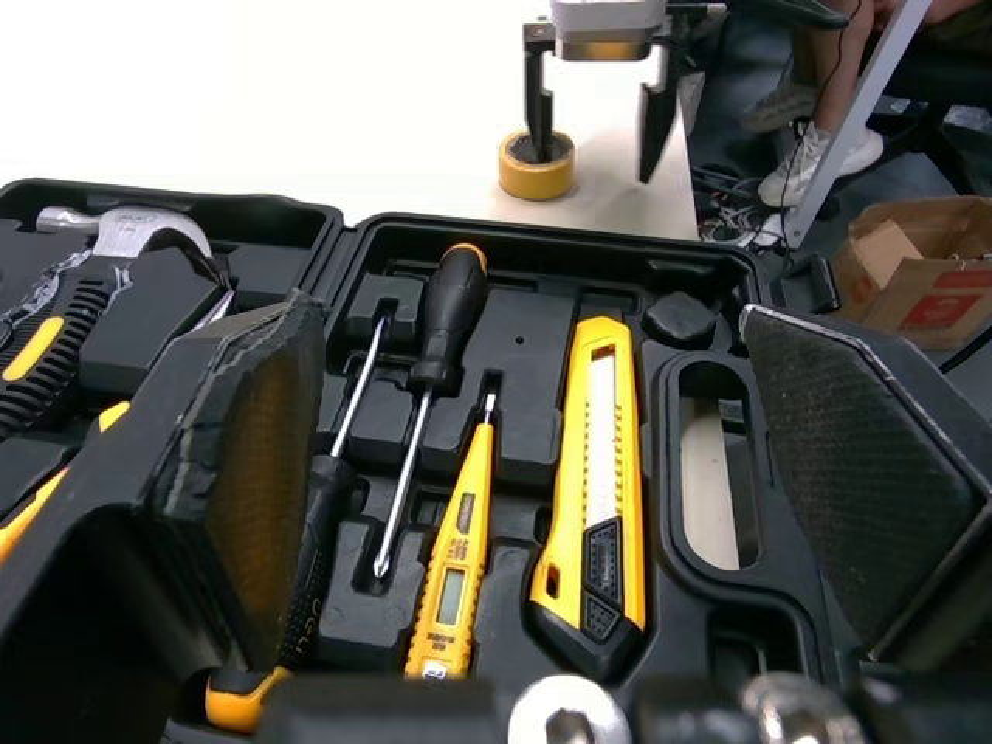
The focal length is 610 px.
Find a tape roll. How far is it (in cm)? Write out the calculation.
Pixel: (524, 179)
Endpoints: (499, 165), (572, 165)
Apparent size = 572 − 499 = 73 px
Actual size ≈ 4.4 cm
Distance = focal length × actual size ÷ apparent size = 610 × 4.4 ÷ 73 = 36.8 cm
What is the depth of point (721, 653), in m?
0.191
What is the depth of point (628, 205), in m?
0.372
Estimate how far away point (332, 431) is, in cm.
23.2
